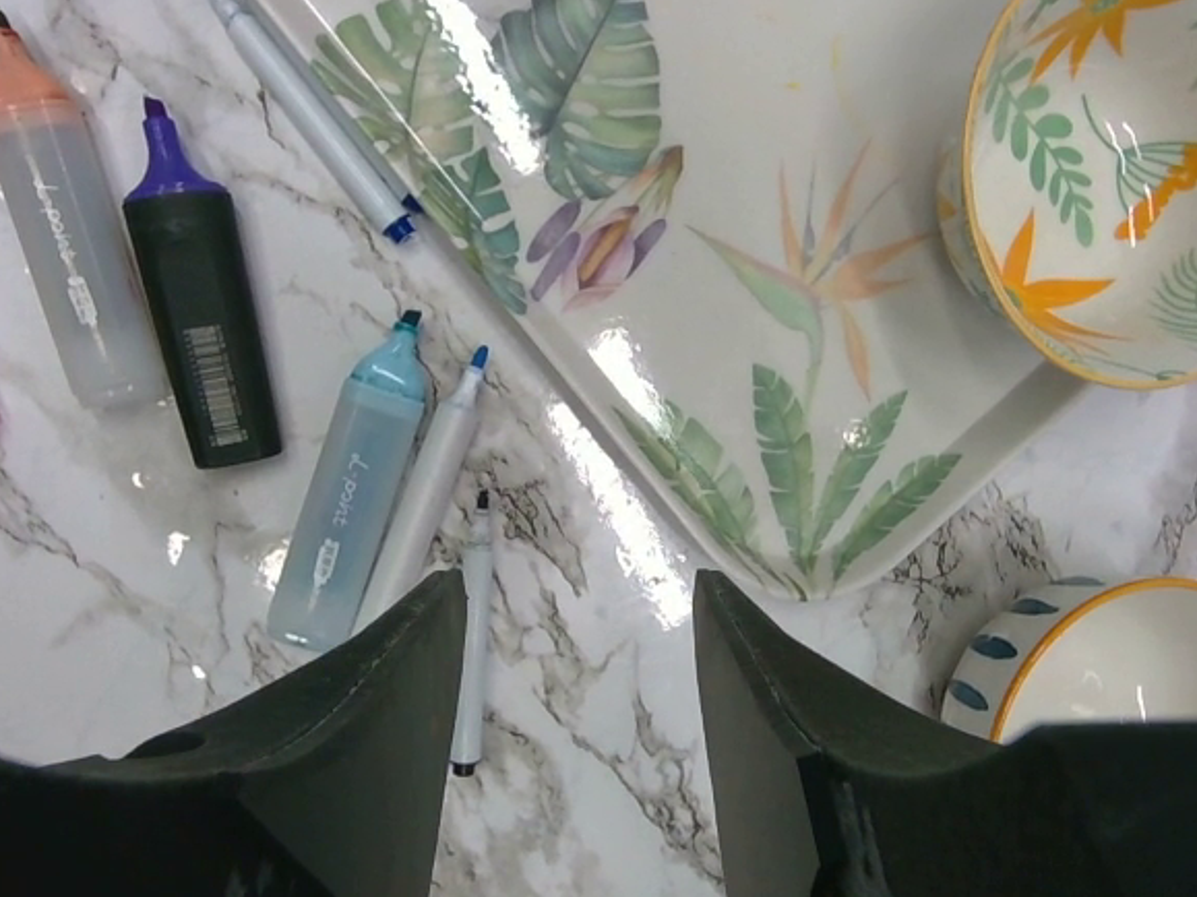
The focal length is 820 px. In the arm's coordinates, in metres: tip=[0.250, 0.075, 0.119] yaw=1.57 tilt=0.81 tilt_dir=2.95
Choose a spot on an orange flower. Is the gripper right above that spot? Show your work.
Orange flower: at (1090, 25)
Where the gripper would land: (524, 521)
Gap right in the picture ≈ 0.163 m
Gap up in the picture ≈ 0.145 m
Picture right, in the arm's axes = (cos(yaw), sin(yaw)) = (cos(1.57), sin(1.57)) = (0.001, 1.000)
Picture up, in the arm's axes = (-sin(yaw), cos(yaw)) = (-1.000, 0.001)
Move = gap right * picture right + gap up * picture up = 0.163 * (0.001, 1.000) + 0.145 * (-1.000, 0.001) = (-0.145, 0.163) m
Target = tip + move = (0.250, 0.075) + (-0.145, 0.163) = (0.105, 0.238) m
Distance to move = sqrt((-0.145)^2 + 0.163^2) = 0.218 m
Lined up (within 0.02 m)? 0.218 >= 0.02, so no
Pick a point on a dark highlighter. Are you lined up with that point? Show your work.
Dark highlighter: at (180, 211)
Where the gripper would land: (524, 521)
Gap right in the picture ≈ -0.091 m
Gap up in the picture ≈ 0.087 m
Picture right, in the arm's axes = (cos(yaw), sin(yaw)) = (cos(1.57), sin(1.57)) = (0.001, 1.000)
Picture up, in the arm's axes = (-sin(yaw), cos(yaw)) = (-1.000, 0.001)
Move = gap right * picture right + gap up * picture up = -0.091 * (0.001, 1.000) + 0.087 * (-1.000, 0.001) = (-0.087, -0.091) m
Target = tip + move = (0.250, 0.075) + (-0.087, -0.091) = (0.163, -0.016) m
Distance to move = sqrt((-0.087)^2 + (-0.091)^2) = 0.126 m
Lined up (within 0.02 m)? 0.126 >= 0.02, so no
